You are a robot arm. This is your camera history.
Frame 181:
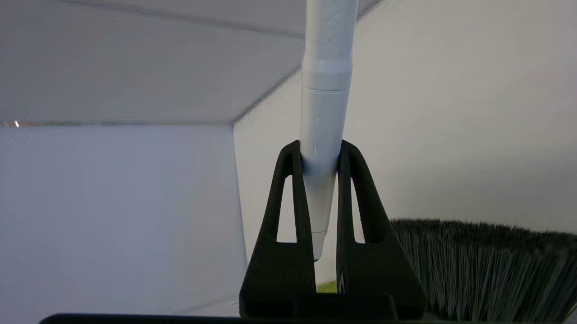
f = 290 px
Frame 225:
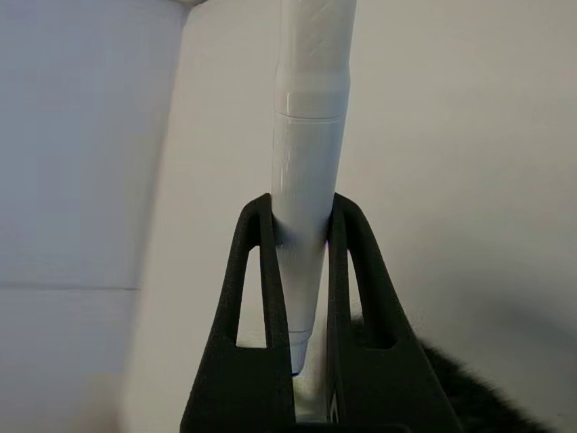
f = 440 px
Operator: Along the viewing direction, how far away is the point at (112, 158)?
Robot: 0.564 m
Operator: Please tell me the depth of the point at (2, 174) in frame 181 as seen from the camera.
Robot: 0.501 m
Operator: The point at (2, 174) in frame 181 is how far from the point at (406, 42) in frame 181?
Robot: 0.667 m
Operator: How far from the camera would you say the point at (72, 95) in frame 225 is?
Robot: 0.531 m
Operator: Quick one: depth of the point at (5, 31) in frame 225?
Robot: 0.489 m
